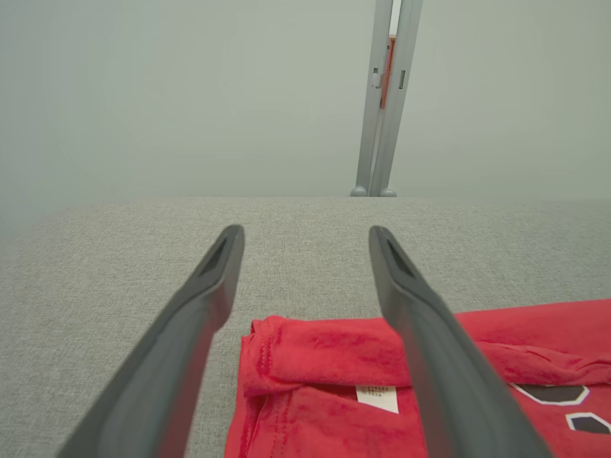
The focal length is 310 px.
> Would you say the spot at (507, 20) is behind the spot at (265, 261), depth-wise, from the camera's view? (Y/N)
Y.
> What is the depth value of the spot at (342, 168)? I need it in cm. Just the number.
72.0
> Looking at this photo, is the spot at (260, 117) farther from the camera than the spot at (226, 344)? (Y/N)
Y.
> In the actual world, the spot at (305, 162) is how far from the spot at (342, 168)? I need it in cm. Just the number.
8.9
